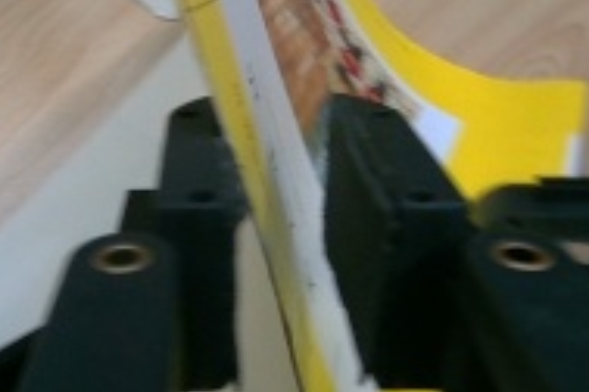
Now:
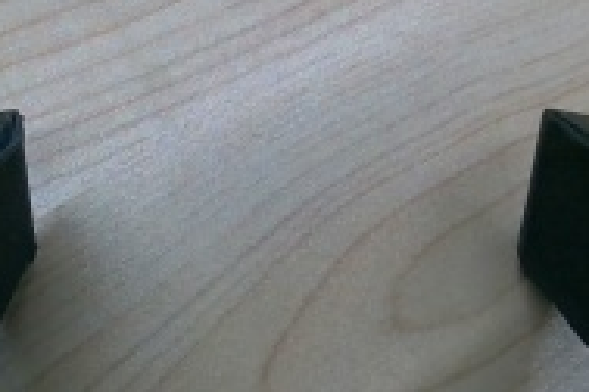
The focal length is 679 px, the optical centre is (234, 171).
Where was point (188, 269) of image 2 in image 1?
out of view
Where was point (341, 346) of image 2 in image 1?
out of view
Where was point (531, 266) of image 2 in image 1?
on the gripper
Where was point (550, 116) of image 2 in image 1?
on the gripper
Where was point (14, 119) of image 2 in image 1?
on the gripper
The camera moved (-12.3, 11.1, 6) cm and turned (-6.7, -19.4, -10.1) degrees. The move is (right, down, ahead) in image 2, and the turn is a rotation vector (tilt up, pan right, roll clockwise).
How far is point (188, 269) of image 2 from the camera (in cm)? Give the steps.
Same point in image 1: out of view, so can't triangulate
Estimated depth ≈ 10.2 cm
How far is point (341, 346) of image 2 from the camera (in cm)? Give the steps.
Same point in image 1: out of view, so can't triangulate
Estimated depth ≈ 9.8 cm
